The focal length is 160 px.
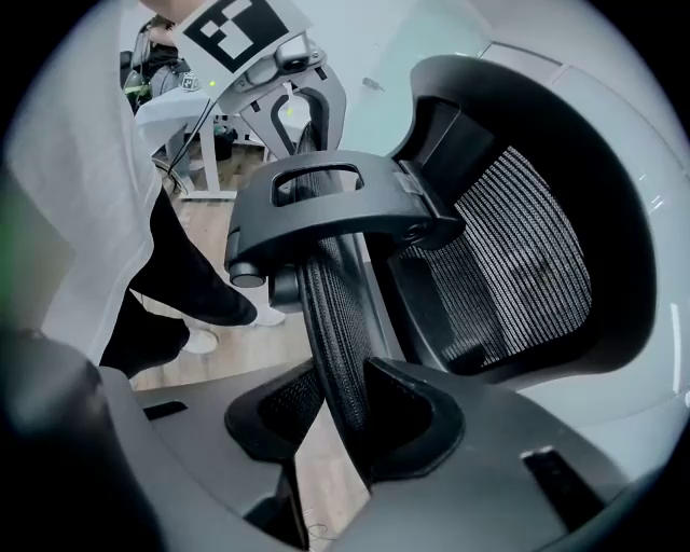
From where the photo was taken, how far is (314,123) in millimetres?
152

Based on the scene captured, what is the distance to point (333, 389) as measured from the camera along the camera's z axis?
0.078 m

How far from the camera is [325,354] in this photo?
0.272 feet
